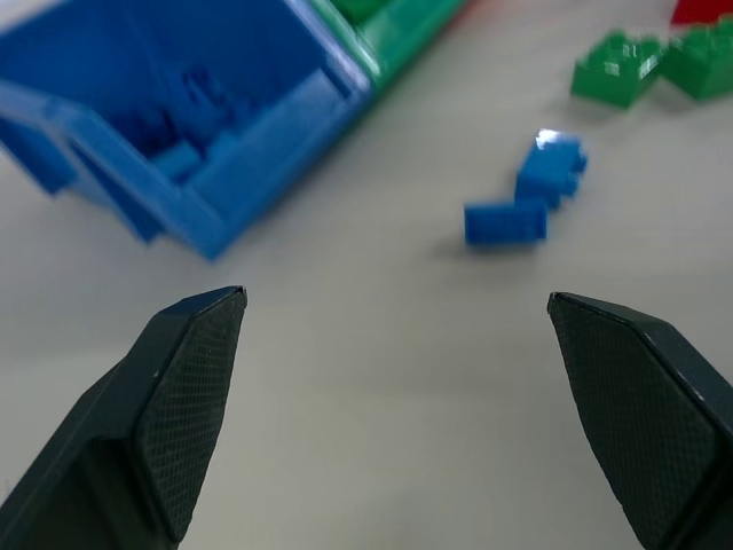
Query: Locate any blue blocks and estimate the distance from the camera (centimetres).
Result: (528, 193), 18.5 cm
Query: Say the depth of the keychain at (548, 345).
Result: I can't tell, because I don't see any keychain.
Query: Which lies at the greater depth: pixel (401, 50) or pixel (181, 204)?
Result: Pixel (401, 50).
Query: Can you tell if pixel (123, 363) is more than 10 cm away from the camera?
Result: No.
